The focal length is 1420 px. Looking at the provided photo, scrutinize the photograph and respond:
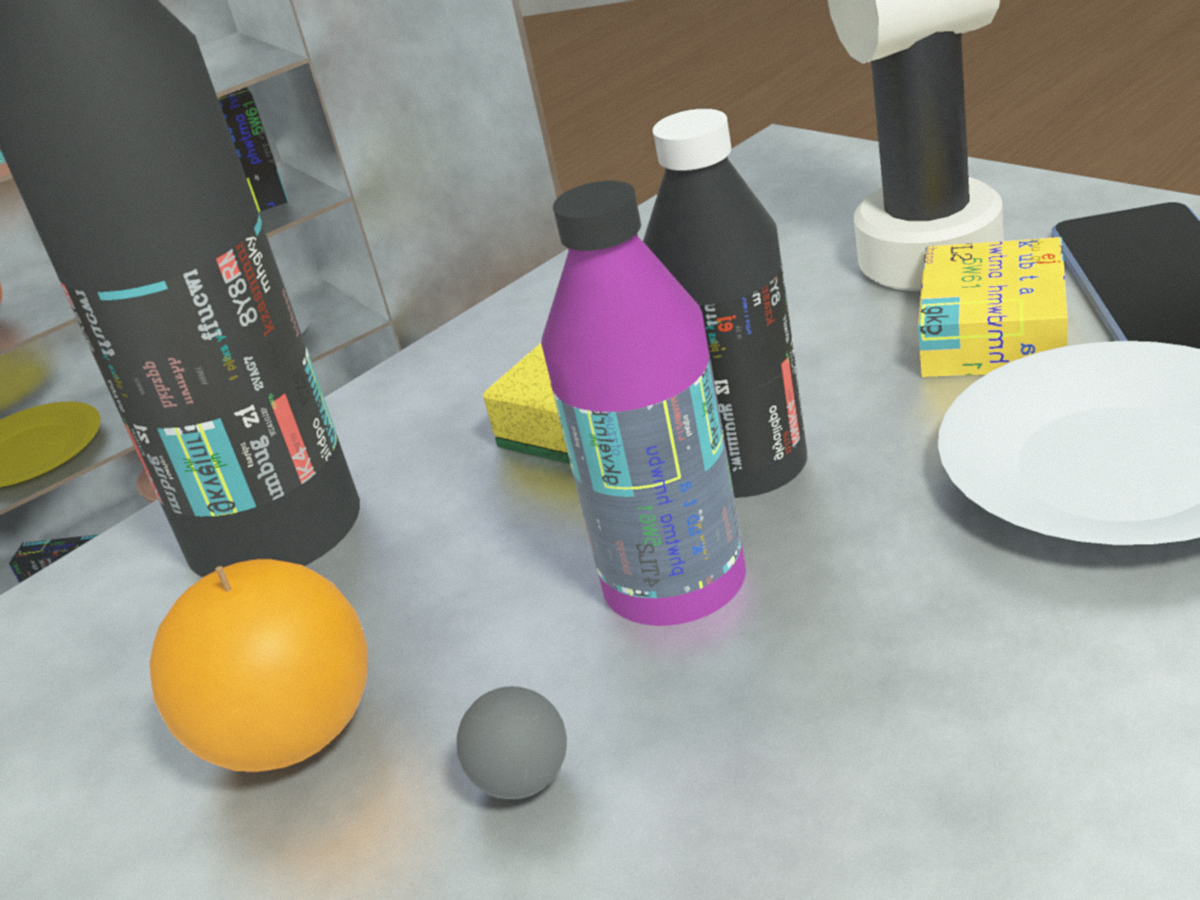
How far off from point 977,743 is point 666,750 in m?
0.111

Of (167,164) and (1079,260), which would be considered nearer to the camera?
(167,164)

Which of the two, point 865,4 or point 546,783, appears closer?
point 546,783

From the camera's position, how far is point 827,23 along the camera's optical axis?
10.870 feet

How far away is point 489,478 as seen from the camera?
27.27 inches

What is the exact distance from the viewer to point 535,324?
0.815m

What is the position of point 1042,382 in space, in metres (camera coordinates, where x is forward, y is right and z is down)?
(0.647, 0.202, -0.031)

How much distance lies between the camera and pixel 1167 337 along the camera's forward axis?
0.666 meters

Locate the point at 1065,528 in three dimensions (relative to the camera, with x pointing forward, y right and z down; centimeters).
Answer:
(55.6, 18.2, 3.1)

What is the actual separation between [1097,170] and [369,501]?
2.045 metres

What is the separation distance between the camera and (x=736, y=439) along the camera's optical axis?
0.622 meters

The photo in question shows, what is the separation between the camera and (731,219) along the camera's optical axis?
1.887ft

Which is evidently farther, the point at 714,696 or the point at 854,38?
the point at 854,38

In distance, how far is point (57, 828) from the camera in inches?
21.62

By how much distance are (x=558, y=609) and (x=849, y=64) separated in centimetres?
268.5

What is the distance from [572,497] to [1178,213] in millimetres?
368

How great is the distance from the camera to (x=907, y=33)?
2.255 feet
